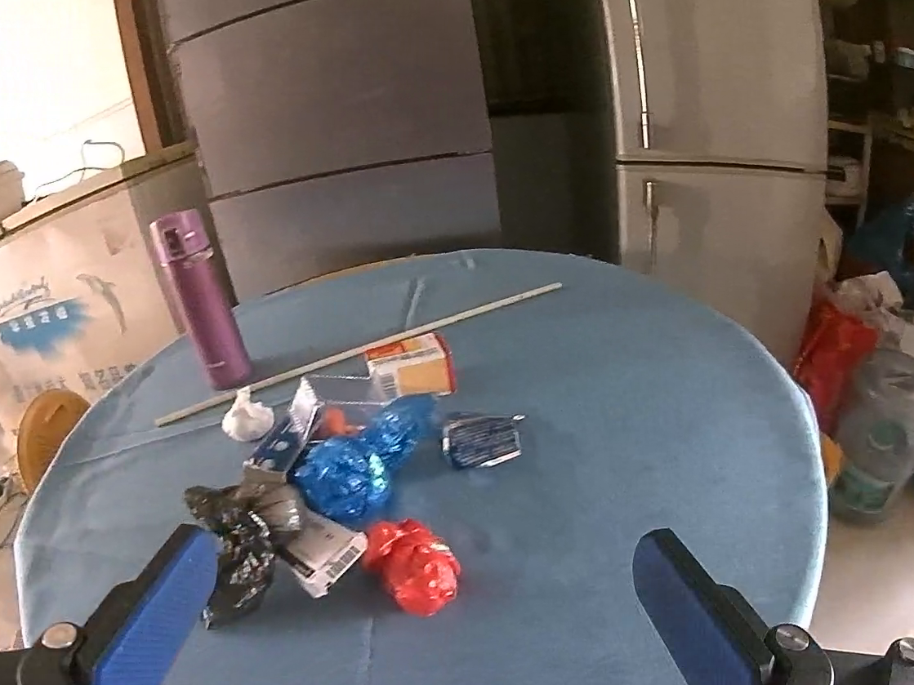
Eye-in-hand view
(1) Would denying that the labelled packet at <323, 553> is to the right of the dark foil wrapper be a mistake?
Solution: No
(2) From the camera's spot, on which side of the dark foil wrapper should I tell someone to look for the labelled packet at <323, 553>, right or left?
Solution: Left
